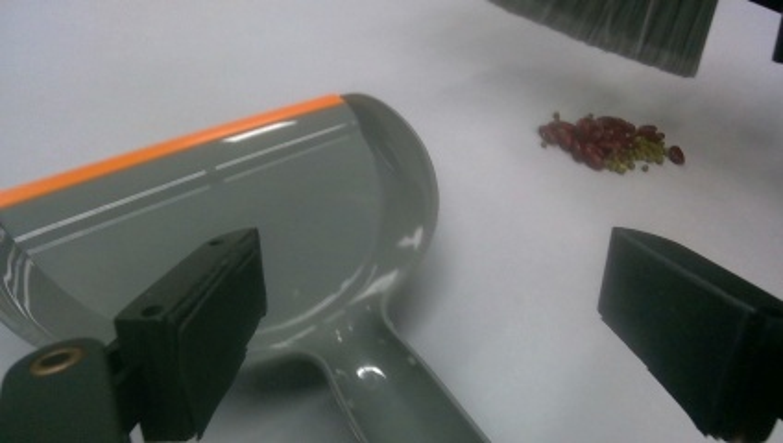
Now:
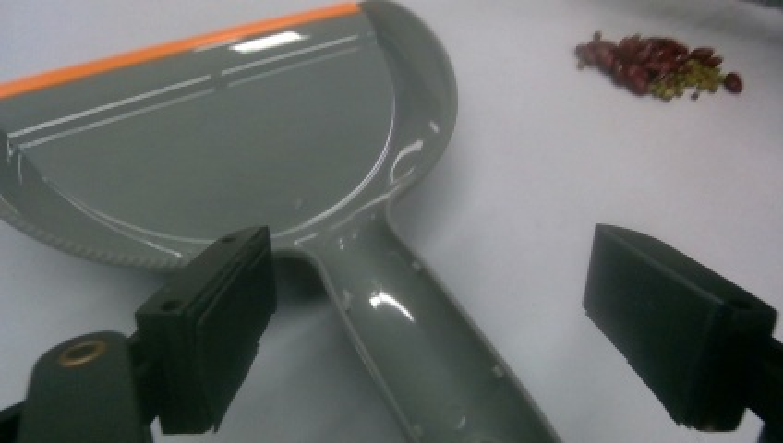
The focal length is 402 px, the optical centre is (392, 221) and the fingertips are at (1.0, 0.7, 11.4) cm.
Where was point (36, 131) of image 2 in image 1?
[40, 235]
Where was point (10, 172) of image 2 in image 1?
[17, 280]
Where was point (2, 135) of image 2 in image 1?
[10, 240]
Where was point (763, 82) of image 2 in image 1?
[701, 153]
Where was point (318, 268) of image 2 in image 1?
[318, 360]
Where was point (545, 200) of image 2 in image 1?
[524, 274]
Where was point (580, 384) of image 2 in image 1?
out of view
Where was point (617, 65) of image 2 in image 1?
[576, 144]
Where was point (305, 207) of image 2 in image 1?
[303, 297]
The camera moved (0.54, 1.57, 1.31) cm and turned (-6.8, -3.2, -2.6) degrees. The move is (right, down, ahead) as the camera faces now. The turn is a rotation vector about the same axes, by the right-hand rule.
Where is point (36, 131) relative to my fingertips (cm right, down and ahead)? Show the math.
Same point in image 1: (40, 235)
Lens distortion: small
Corrected for the turn = (40, 235) rotated by (6.8, 3.2, 2.6) degrees = (77, 173)
Parallax in y = 173 − 131 = 42 px
Pixels from centre = 173 − 221 = -48 px
Depth = (focal length × move down − pixels from centre × move ahead) / parallax = (402 × 1.57 − (-48) × 1.31) / 42 = (631.14 − (-62.88)) / 42 = 694.02 / 42 = 16.5 cm
Right of the camera ≈ -14.8 cm
Down from the camera ≈ -3.7 cm
From the fingertips = (right, down, depth) − fingertips = (-14.8, -3.7, 16.5) − (1.0, 0.7, 11.4) = (-15.8, -4.4, 5.1) cm
Between the fingers? no
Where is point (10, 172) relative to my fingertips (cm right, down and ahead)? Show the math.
Same point in image 1: (17, 280)
Lens distortion: small
Corrected for the turn = (17, 280) rotated by (6.8, 3.2, 2.6) degrees = (58, 215)
Parallax in x = 58 − 10 = 48 px
Pixels from centre = 58 − 392 = -334 px
Depth = (focal length × move right − pixels from centre × move ahead) / parallax = (402 × 0.54 − (-334) × 1.31) / 48 = (217.08 − (-437.54)) / 48 = 654.62 / 48 = 13.6 cm
Right of the camera = (x − centre x) × depth / focal length = (10 − 392) × 13.6 / 402 = -12.9 cm
Down from the camera = (y − centre y) × depth / focal length = (172 − 221) × 13.6 / 402 = -1.7 cm
From the fingertips = (right, down, depth) − fingertips = (-12.9, -1.7, 13.6) − (1.0, 0.7, 11.4) = (-13.9, -2.4, 2.2) cm
Between the fingers? no
